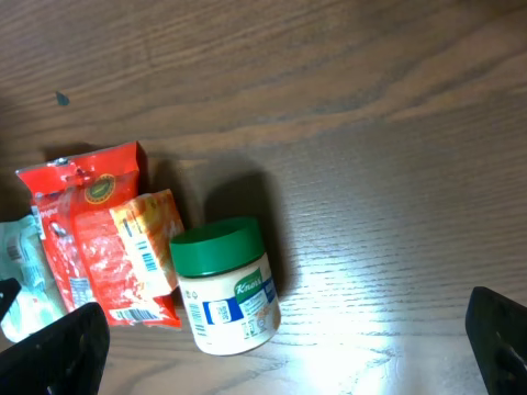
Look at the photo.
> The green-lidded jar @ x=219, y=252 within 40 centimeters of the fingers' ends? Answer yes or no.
yes
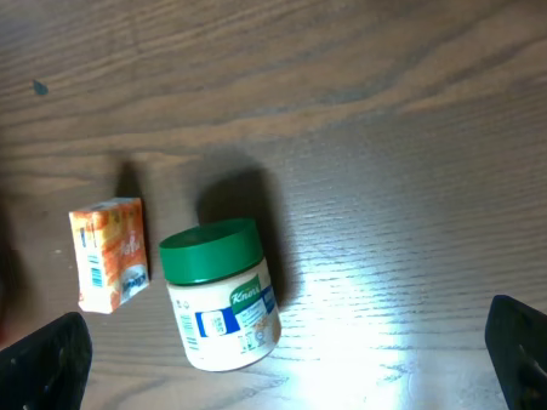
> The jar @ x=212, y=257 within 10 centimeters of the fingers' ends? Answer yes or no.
no
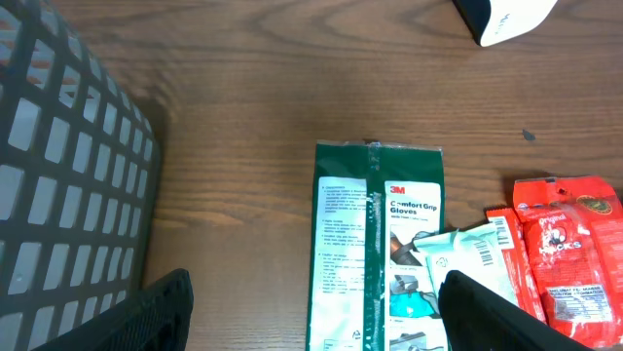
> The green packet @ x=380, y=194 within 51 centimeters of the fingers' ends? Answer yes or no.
yes
